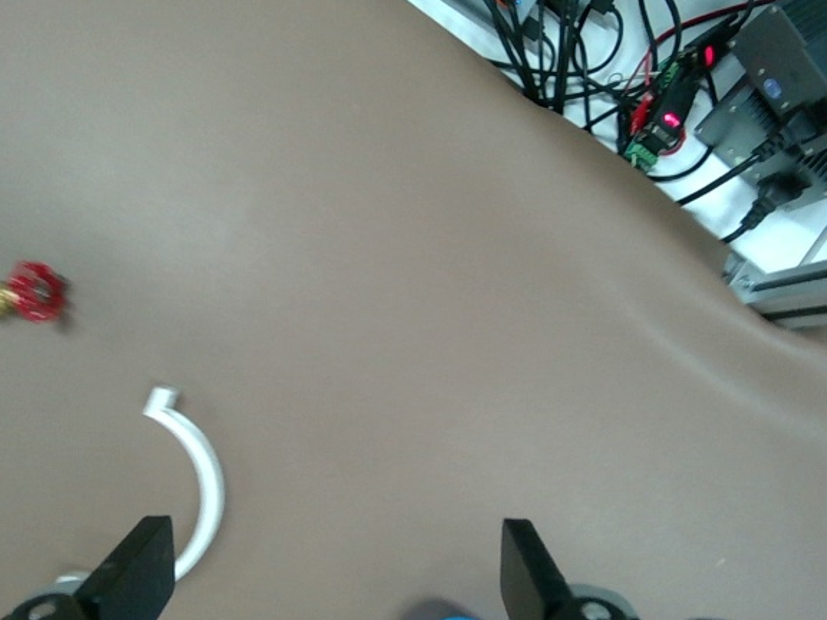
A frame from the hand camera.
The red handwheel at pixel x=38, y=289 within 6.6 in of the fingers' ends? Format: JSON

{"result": false}

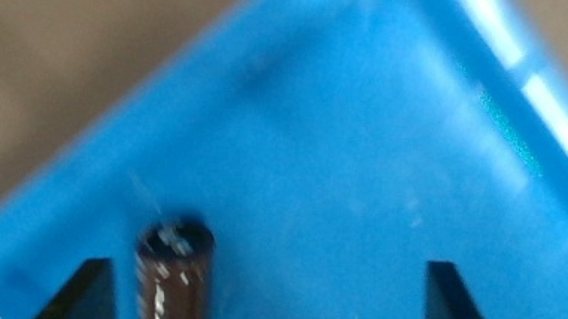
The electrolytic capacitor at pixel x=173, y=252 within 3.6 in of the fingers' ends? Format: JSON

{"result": true}

